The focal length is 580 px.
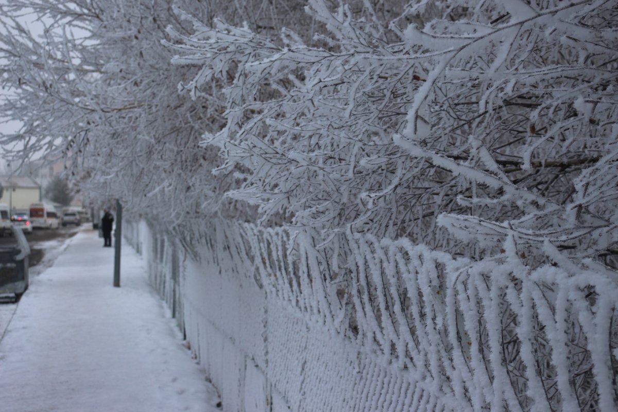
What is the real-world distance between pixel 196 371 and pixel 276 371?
3552mm

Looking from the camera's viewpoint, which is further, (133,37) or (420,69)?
(133,37)

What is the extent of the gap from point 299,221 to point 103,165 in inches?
147

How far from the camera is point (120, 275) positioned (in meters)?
16.7

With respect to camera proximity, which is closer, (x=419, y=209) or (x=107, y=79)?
(x=419, y=209)

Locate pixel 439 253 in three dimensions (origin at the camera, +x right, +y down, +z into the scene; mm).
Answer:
(395, 144, 1769)

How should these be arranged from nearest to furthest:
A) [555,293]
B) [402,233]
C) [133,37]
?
[555,293], [402,233], [133,37]

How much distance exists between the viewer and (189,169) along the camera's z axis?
589 cm

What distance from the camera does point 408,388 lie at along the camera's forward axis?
6.81ft

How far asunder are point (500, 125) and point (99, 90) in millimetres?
3982

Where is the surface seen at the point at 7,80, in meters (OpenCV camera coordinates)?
(-2.96, -1.23, 5.74)

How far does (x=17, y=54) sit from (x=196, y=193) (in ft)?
6.73

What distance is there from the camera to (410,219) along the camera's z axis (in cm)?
278

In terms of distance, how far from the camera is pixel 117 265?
1395cm

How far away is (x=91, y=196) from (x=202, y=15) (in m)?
13.4

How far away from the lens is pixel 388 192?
2.26 m

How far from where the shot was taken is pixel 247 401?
4668 millimetres

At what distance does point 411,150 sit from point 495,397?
717 millimetres

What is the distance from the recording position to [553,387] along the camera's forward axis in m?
1.91

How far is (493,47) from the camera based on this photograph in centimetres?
262

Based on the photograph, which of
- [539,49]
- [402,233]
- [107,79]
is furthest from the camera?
[107,79]

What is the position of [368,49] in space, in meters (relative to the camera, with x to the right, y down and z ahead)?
(0.22, -0.57, 2.13)
